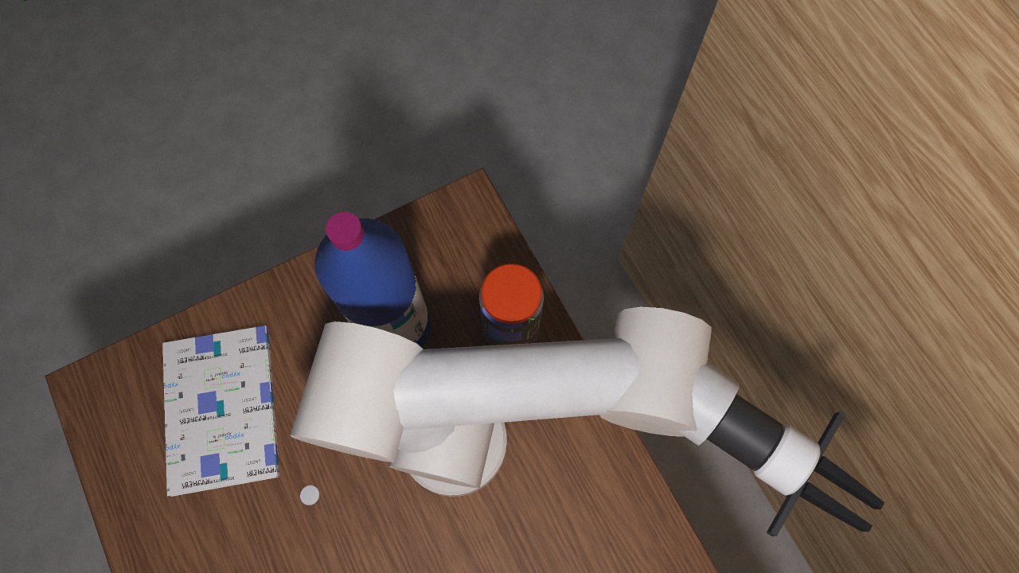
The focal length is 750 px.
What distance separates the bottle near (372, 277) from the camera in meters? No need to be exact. 0.68 metres
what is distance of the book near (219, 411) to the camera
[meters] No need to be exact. 0.89 metres
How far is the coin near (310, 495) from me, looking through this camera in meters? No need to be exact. 0.87 metres
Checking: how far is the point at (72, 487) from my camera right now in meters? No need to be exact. 1.65 metres
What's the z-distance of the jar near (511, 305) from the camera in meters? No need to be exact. 0.78 metres
